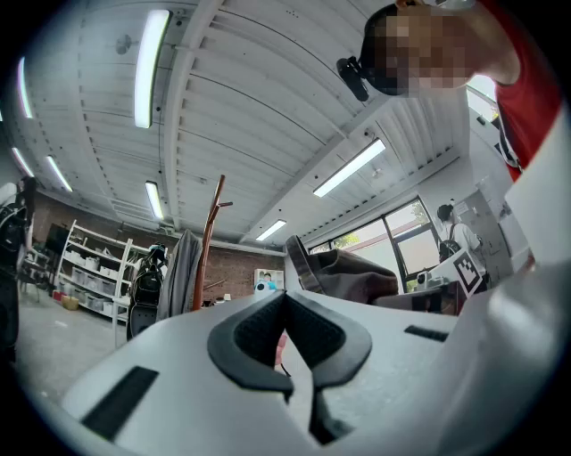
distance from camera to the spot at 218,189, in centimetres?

66.9

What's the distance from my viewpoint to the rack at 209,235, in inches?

21.8

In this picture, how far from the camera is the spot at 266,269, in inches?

177.5

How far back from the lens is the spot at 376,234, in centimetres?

293.0

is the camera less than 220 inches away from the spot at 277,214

yes

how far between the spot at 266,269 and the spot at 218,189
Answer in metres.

4.212

